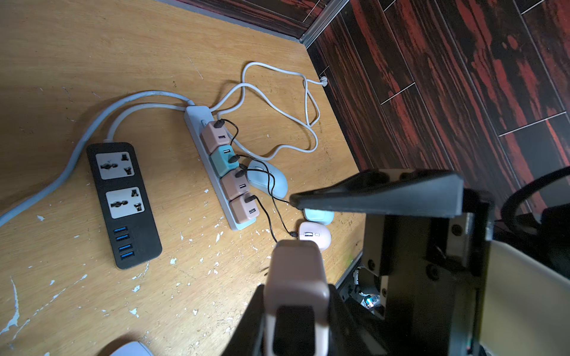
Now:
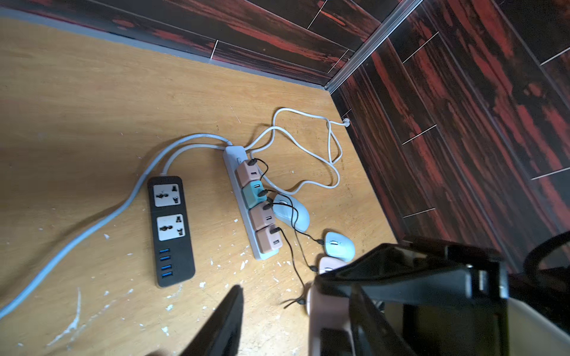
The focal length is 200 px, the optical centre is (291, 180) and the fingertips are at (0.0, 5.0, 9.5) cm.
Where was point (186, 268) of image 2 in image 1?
[151, 246]
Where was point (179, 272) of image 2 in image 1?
[142, 251]
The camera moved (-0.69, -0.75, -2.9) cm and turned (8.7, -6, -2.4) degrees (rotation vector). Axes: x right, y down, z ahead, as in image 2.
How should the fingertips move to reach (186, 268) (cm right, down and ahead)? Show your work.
In image 1: (151, 246)
Lens distortion: small
With the camera's turn undone = (151, 246) rotated by (-8.7, 6, 2.4) degrees = (170, 270)
Parallax in x = 170 - 186 = -16 px
Pixels from centre = 170 - 291 = -121 px
Depth = (focal length * move right - pixels from centre * move ahead) / parallax = (200 * (-0.69) - (-121) * (-2.9)) / (-16) = (-138 - 350.9) / (-16) = -488.9 / (-16) = 30.6 cm
Right of the camera: about -16.2 cm
Down from the camera: about 12.7 cm
Offset = (right, down, depth) - fingertips = (-16.2, 12.7, 30.6) - (0.0, 5.0, 9.5) = (-16.2, 7.7, 21.1) cm
Between the fingers? no
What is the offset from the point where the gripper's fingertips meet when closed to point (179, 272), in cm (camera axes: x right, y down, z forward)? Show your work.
In image 1: (142, 251)
Lens distortion: small
With the camera's turn undone = (142, 251) rotated by (-8.7, 6, 2.4) degrees = (161, 275)
Parallax in x = 161 - 179 = -18 px
Pixels from centre = 161 - 291 = -130 px
Depth = (focal length * move right - pixels from centre * move ahead) / parallax = (200 * (-0.69) - (-130) * (-2.9)) / (-18) = (-138 - 377) / (-18) = -515 / (-18) = 28.6 cm
Right of the camera: about -16.1 cm
Down from the camera: about 12.4 cm
Offset = (right, down, depth) - fingertips = (-16.1, 12.4, 28.6) - (0.0, 5.0, 9.5) = (-16.1, 7.4, 19.1) cm
Between the fingers? no
